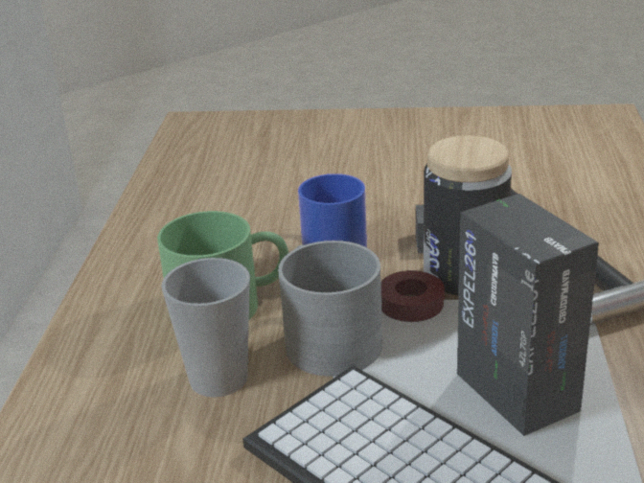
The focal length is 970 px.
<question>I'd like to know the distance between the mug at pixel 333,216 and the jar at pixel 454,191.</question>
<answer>5.4 inches</answer>
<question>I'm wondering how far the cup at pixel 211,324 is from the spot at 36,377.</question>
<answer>7.9 inches</answer>
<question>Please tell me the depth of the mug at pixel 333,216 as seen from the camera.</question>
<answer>38.7 inches</answer>
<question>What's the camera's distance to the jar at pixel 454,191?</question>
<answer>35.8 inches</answer>
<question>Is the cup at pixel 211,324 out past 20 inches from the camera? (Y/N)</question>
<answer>Y</answer>
